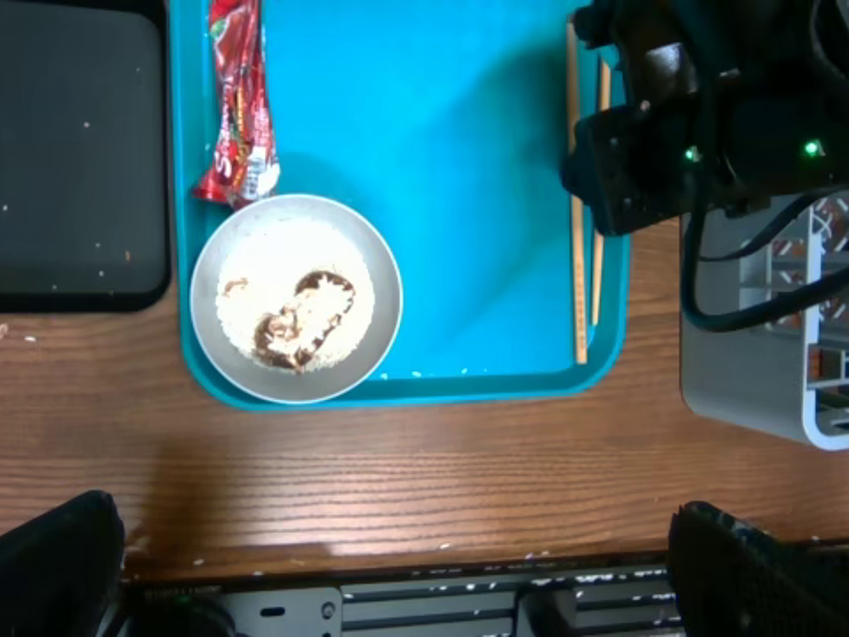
1. Tell me if the gripper is on the right or left side of the red snack wrapper as shown in the photo.
[a] left
[b] right
b
2. I need the white bowl near column 276, row 386 lined up with the gripper without moving the gripper. Should I move it left or right, as it appears in the image?
[a] left
[b] right
b
3. If the white bowl near column 276, row 386 is your reference, is the red snack wrapper up or down in this image?
[a] up
[b] down
a
